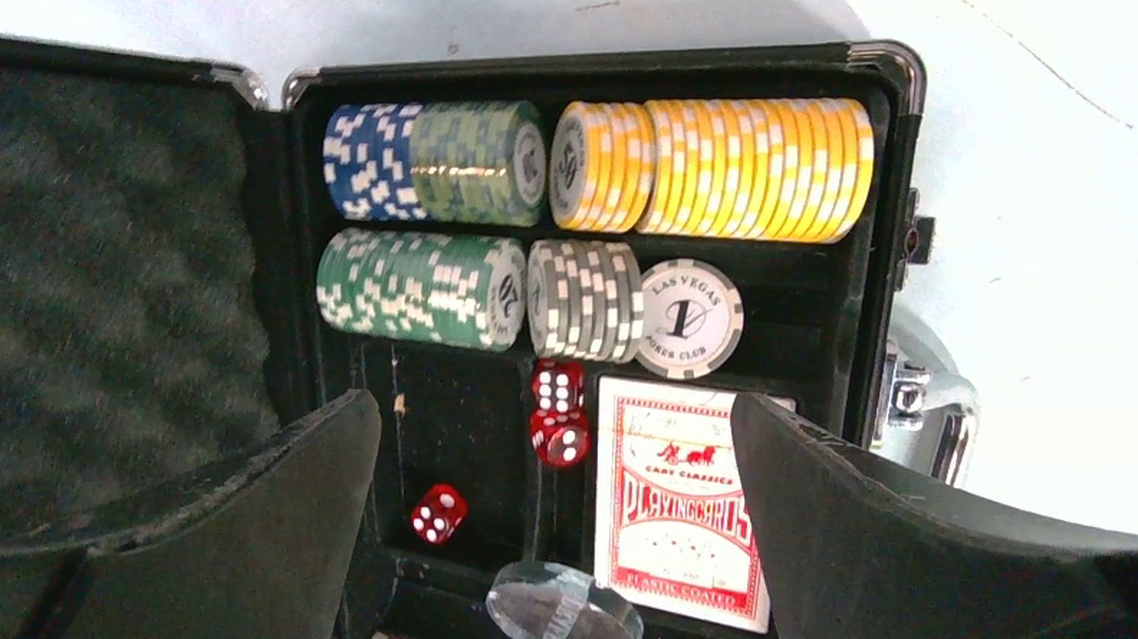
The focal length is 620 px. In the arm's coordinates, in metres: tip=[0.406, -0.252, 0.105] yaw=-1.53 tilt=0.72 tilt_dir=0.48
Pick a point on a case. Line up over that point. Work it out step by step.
Case: pixel (450, 392)
Spot straight below the gripper: (608, 347)
Error right in the image ~ -0.079 m
Error up in the image ~ -0.036 m
Image right, in the arm's axes = (cos(yaw), sin(yaw)) = (cos(-1.53), sin(-1.53)) = (0.041, -0.999)
Image up, in the arm's axes = (-sin(yaw), cos(yaw)) = (0.999, 0.041)
Move = error right * image right + error up * image up = -0.079 * (0.041, -0.999) + (-0.036) * (0.999, 0.041) = (-0.039, 0.077) m
Target = tip + move = (0.406, -0.252) + (-0.039, 0.077) = (0.367, -0.175) m
Length of the move = sqrt((-0.039)**2 + 0.077**2) = 0.086 m
Lined up before moving (within 0.02 m)? 0.086 >= 0.02, so no
